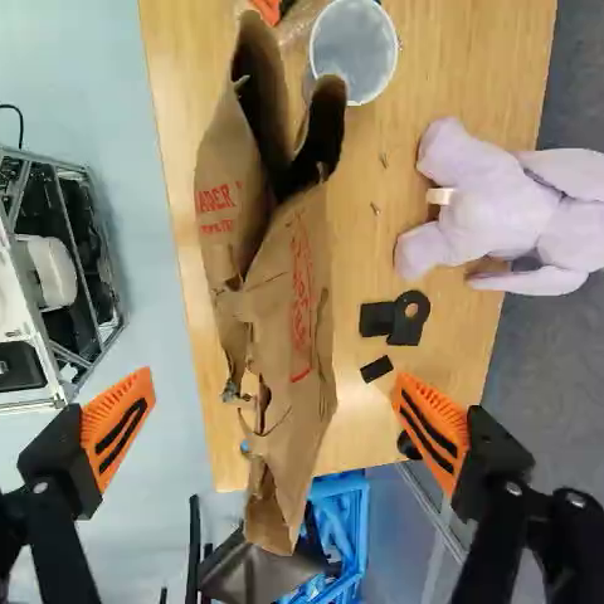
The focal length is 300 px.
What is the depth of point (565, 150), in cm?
38.8
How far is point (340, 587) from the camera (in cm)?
159.2
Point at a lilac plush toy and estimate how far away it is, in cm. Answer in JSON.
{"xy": [537, 217], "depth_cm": 39.5}
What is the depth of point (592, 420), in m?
0.479
